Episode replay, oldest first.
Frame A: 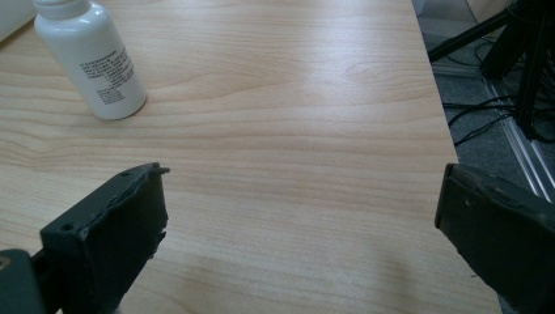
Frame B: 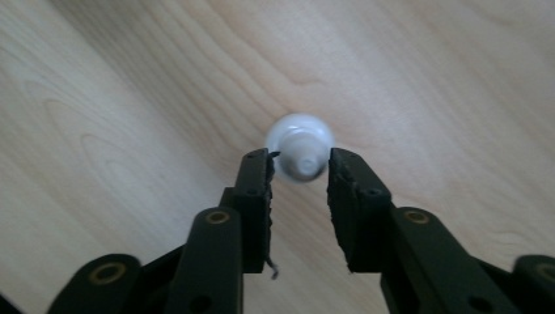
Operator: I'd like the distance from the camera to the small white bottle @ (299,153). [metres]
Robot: 0.114
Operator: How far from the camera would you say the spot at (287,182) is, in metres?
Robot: 0.175
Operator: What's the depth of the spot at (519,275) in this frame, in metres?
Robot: 0.058
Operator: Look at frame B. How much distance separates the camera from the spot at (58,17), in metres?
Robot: 0.163
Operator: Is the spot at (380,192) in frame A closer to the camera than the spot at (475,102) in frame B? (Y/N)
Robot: Y
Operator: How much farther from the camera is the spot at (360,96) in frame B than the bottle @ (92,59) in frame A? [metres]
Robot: 0.037
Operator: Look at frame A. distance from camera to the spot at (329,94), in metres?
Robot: 0.166
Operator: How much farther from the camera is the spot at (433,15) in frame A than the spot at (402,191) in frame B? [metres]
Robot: 1.125
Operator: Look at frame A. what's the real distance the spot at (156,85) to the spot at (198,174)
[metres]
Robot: 0.075
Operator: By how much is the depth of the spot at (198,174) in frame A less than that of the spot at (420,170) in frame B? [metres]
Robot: 0.039
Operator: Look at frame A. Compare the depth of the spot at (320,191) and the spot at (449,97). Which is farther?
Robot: spot at (449,97)
